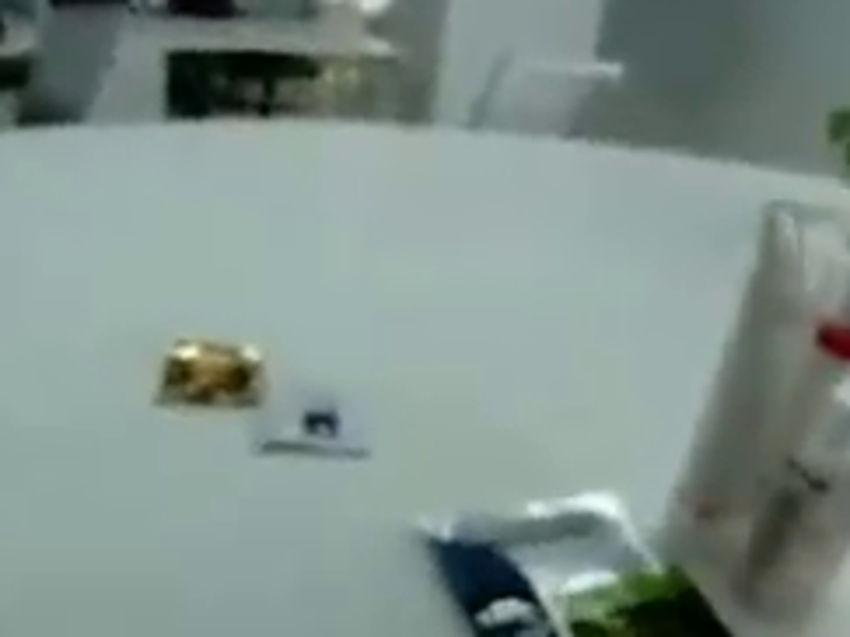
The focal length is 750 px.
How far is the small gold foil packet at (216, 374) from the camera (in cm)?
49.0
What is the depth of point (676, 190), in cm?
108.5
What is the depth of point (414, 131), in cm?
117.2
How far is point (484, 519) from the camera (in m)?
0.370
